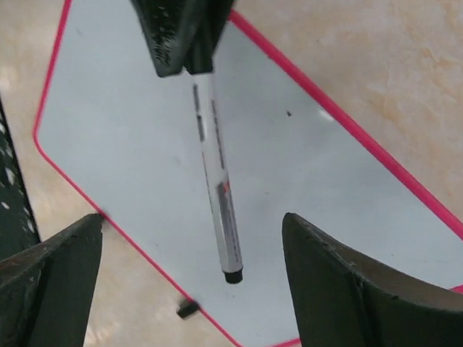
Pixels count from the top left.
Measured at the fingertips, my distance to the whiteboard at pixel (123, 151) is 212 mm.
